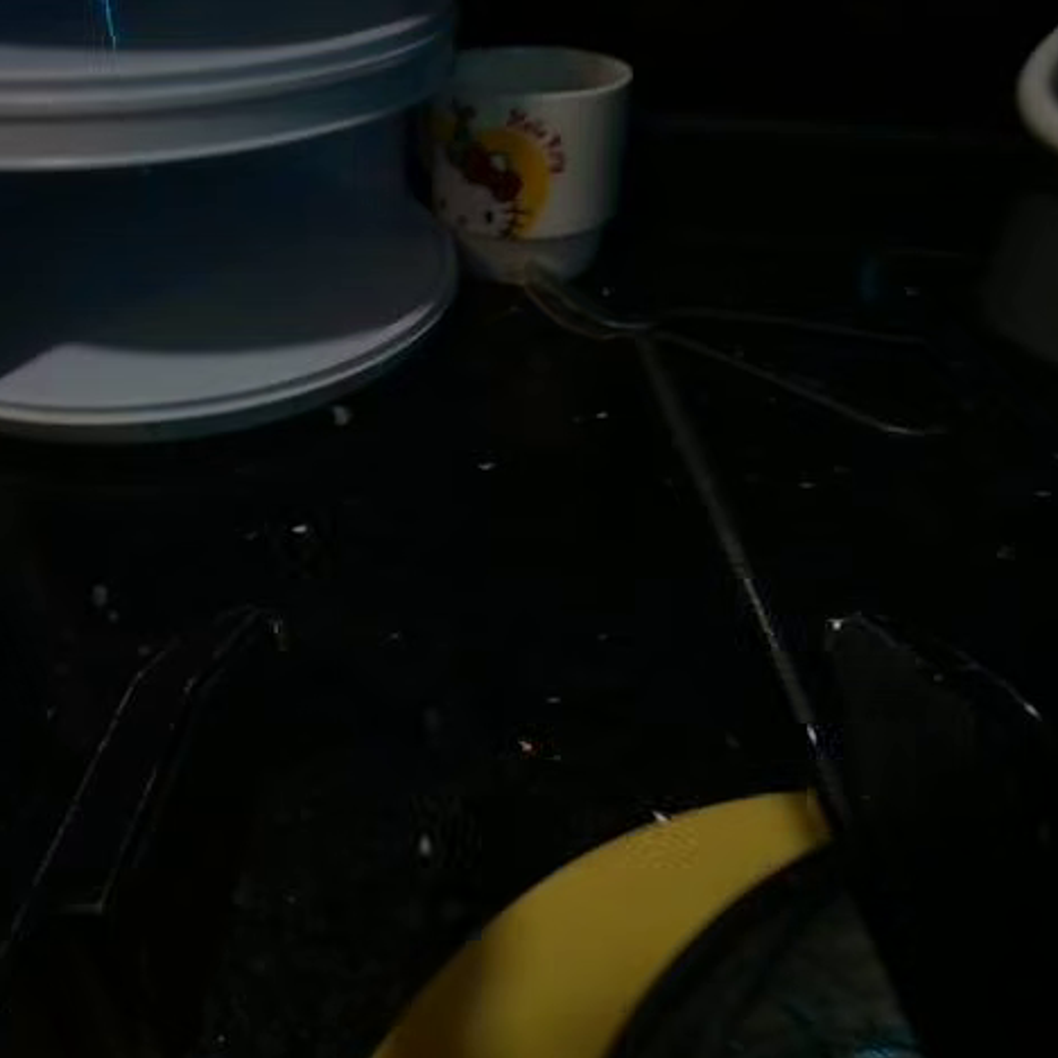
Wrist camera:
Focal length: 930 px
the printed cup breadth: 7.9 centimetres.
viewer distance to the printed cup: 35.8 centimetres.
